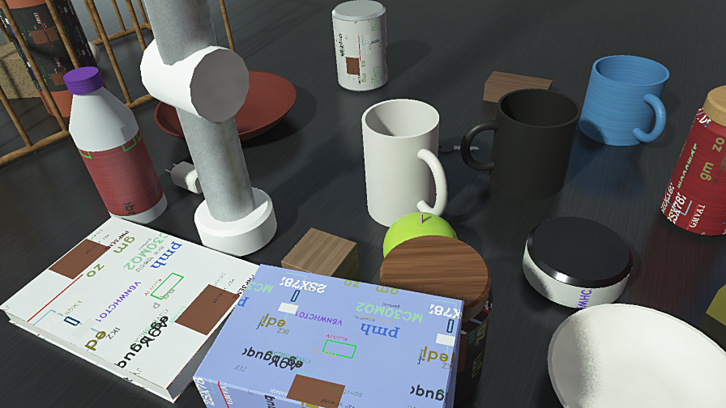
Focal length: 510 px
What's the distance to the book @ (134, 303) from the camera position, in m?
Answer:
Looks like 0.435 m.
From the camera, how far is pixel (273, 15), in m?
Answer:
1.022 m from the camera.
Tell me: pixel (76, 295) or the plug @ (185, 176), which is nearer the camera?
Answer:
Pixel (76, 295), by the look of it.
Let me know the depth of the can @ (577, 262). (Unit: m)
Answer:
I'd estimate 0.422 m.
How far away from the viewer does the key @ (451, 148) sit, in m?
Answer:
Its depth is about 0.617 m.
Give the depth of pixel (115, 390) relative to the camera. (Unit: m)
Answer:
0.395 m, roughly.
